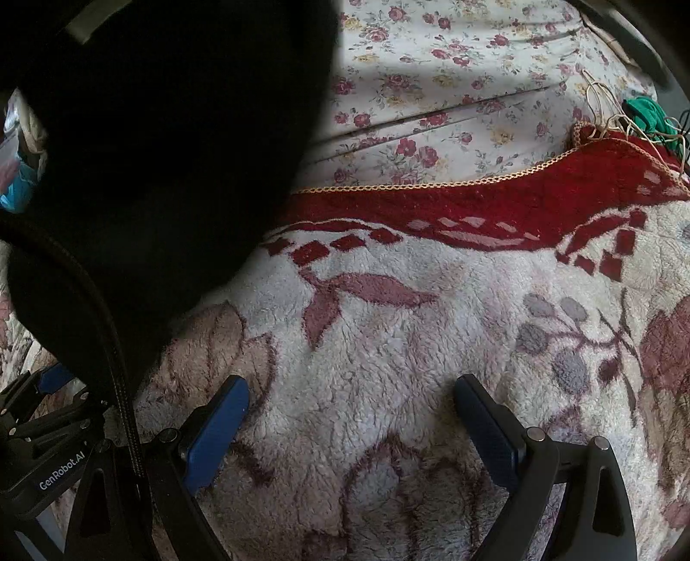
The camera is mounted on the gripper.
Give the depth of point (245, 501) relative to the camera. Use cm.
7.6 cm.
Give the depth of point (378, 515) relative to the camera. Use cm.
7.3 cm.
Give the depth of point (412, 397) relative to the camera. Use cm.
10.4 cm.
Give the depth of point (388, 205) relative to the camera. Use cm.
24.1 cm.
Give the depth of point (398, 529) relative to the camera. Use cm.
6.8 cm.
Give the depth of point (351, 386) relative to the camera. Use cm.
10.8 cm.
